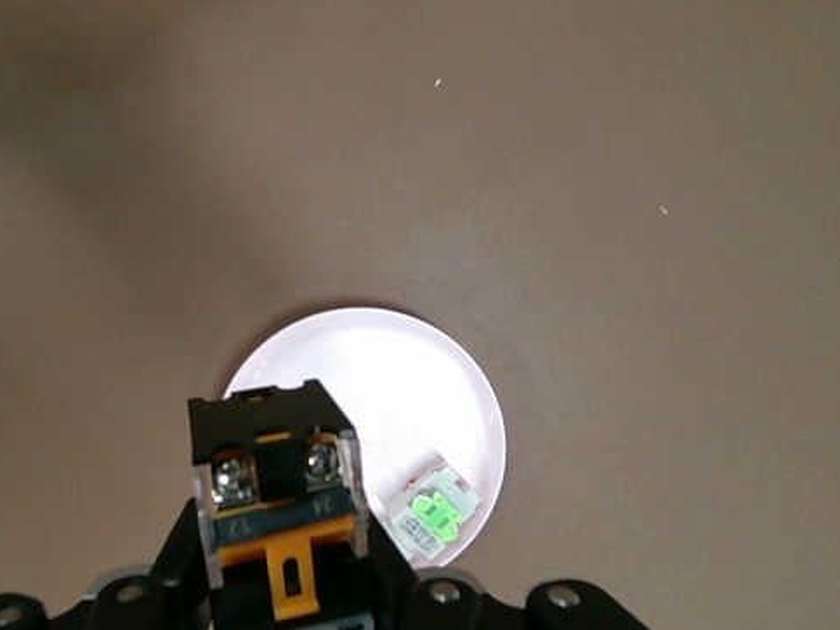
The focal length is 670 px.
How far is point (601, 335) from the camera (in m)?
0.434
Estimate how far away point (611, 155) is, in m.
0.423
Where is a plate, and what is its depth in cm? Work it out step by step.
Pixel: (417, 400)
Endpoints: (290, 325), (497, 497)
Span in pixels = √((497 - 290)² + (497 - 325)²) = 269 px
Actual span ≈ 17.3 cm
Depth = focal length · actual span / span in pixels = 670 · 17.3 / 269 = 43.1 cm
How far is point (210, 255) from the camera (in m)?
0.426
